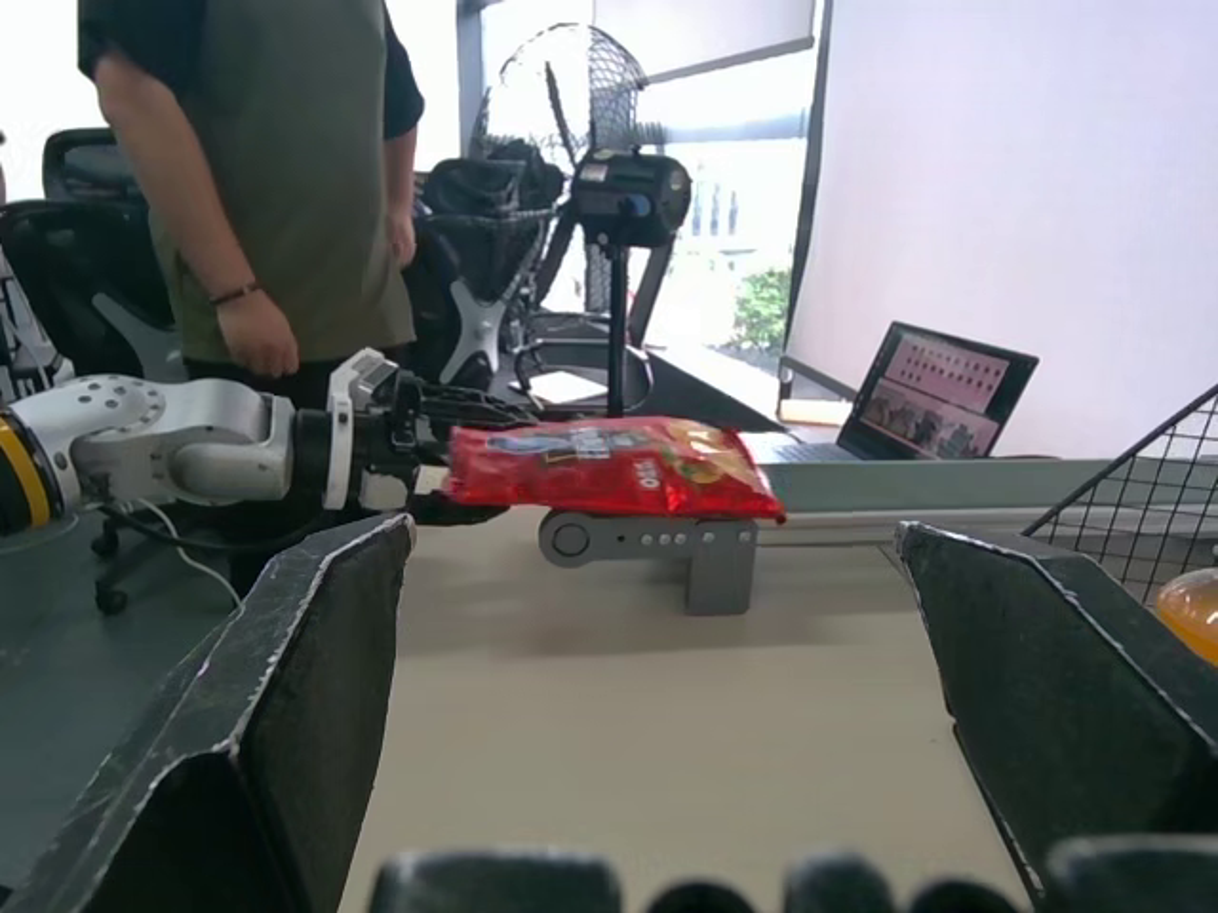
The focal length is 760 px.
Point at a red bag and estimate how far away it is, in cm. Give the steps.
Pixel: (636, 466)
Edge pixels: (451, 459), (759, 470)
Span in the image = sqrt((759 - 451)^2 + (470 - 459)^2) = 308 px
Actual span: about 18.6 cm
Depth = focal length * actual span / span in the image = 760 * 18.6 / 308 = 45.9 cm
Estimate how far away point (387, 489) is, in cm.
44.7
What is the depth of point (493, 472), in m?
0.426
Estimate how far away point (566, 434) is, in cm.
47.3
